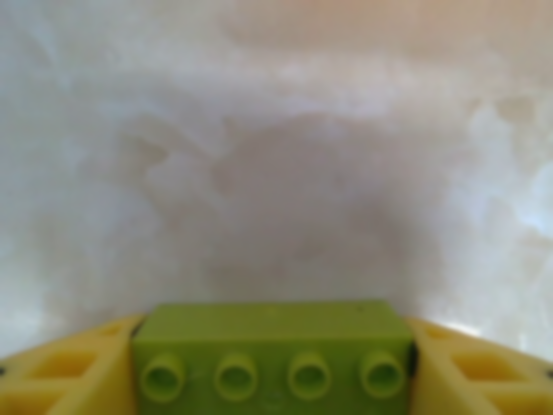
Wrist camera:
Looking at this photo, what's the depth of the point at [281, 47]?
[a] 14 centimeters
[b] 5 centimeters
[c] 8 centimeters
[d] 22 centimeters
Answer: c
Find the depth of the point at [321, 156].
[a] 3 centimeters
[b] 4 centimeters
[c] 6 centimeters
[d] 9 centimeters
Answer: d
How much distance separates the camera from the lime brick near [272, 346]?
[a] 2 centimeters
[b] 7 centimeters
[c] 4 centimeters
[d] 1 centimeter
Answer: b
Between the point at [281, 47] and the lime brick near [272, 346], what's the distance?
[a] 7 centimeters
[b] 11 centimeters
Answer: a
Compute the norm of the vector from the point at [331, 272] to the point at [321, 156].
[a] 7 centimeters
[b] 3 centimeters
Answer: b
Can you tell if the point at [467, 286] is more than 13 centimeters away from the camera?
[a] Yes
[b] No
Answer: b
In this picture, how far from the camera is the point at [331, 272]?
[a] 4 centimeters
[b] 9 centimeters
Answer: b
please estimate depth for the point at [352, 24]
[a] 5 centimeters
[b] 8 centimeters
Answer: b
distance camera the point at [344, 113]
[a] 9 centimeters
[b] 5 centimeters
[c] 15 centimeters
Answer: a
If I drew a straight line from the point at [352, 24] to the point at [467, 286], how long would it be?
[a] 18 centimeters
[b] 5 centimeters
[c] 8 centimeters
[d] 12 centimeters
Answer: c
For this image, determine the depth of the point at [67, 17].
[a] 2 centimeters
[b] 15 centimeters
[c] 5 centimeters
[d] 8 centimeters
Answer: d
